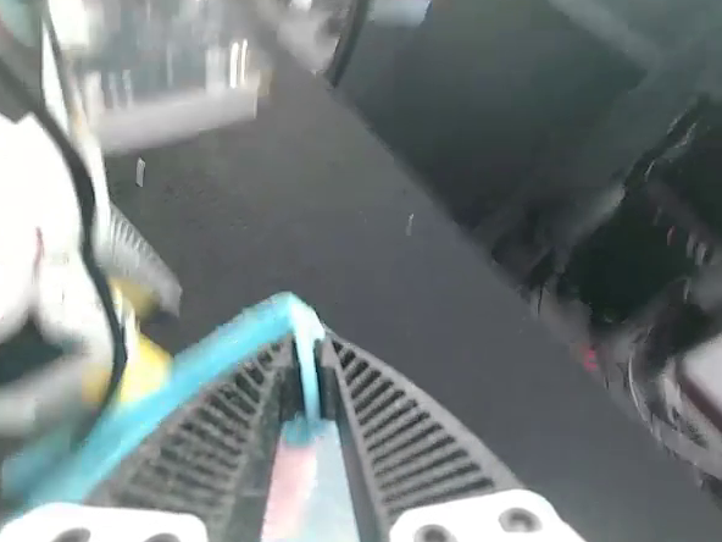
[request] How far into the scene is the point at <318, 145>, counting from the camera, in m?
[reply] roughly 0.518 m
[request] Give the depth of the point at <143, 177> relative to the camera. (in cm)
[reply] roughly 41.5 cm
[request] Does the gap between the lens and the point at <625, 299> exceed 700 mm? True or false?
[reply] true
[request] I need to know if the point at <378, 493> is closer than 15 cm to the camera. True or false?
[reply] true
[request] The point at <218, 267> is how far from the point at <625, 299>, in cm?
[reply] roughly 141.6 cm
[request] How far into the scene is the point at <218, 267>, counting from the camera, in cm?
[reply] roughly 39.7 cm
